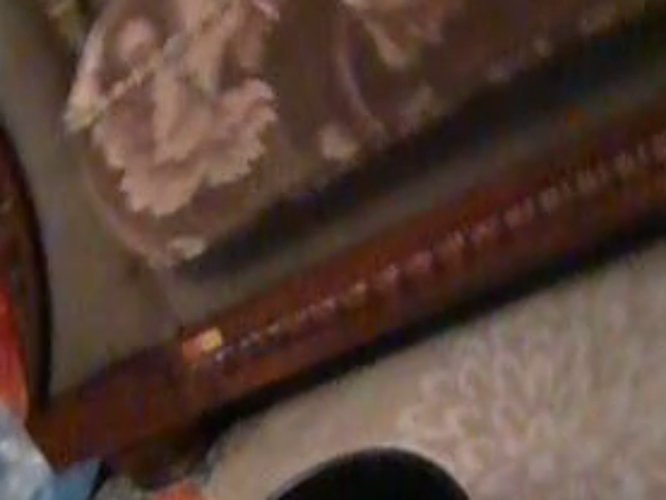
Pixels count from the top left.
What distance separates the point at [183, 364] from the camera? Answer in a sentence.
The estimated depth of the point at [183, 364] from the camera is 98.2 cm.

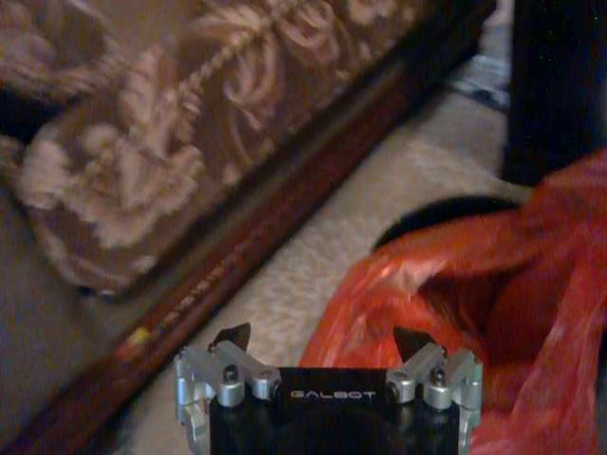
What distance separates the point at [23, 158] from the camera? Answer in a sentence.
The estimated depth of the point at [23, 158] from the camera is 48.9 cm.

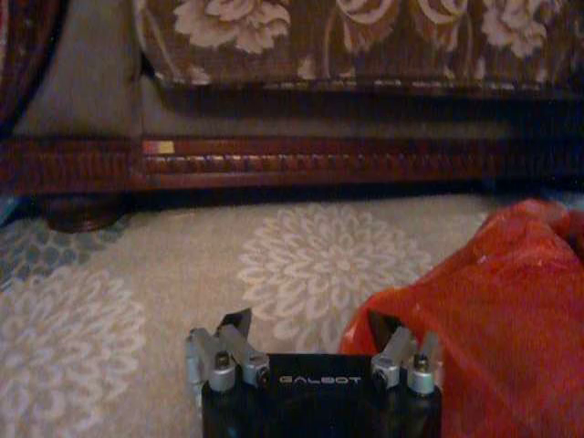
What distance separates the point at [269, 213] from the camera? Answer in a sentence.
The estimated depth of the point at [269, 213] from the camera is 78.0 cm.

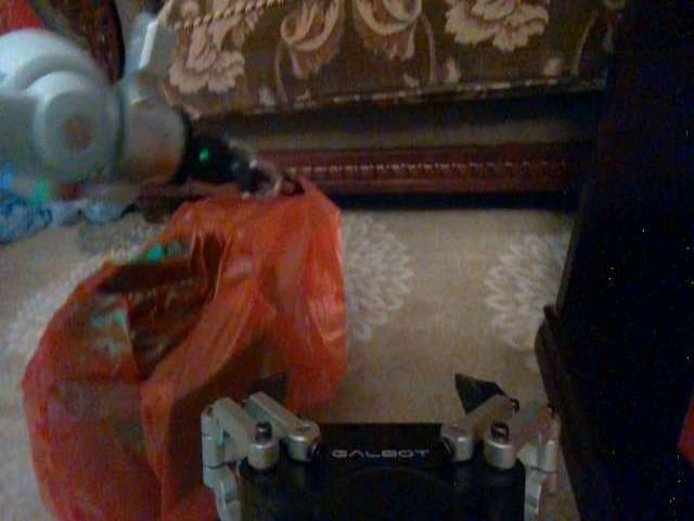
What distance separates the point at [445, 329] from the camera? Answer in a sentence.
The estimated depth of the point at [445, 329] from the camera is 68.9 cm.

